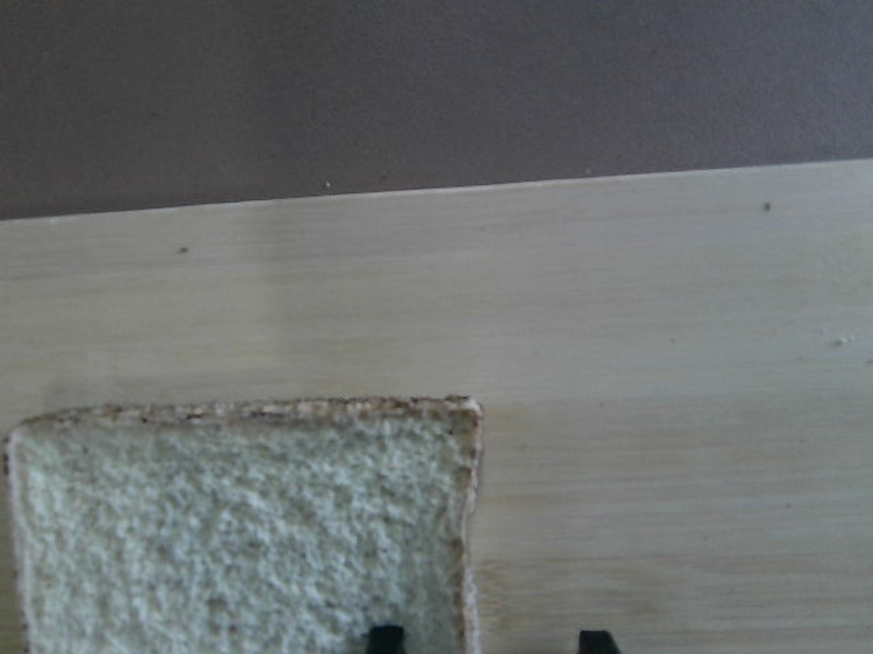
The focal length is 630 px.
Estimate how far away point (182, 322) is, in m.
0.156
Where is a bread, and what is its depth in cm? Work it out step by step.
Pixel: (247, 527)
Edges: (14, 525), (465, 525)
Size in the image = 465 - 14 = 451 px
True size: about 11.0 cm
Depth = focal length * true size / size in the image = 630 * 11.0 / 451 = 15.4 cm
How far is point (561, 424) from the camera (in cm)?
15.1
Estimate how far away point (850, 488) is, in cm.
14.7
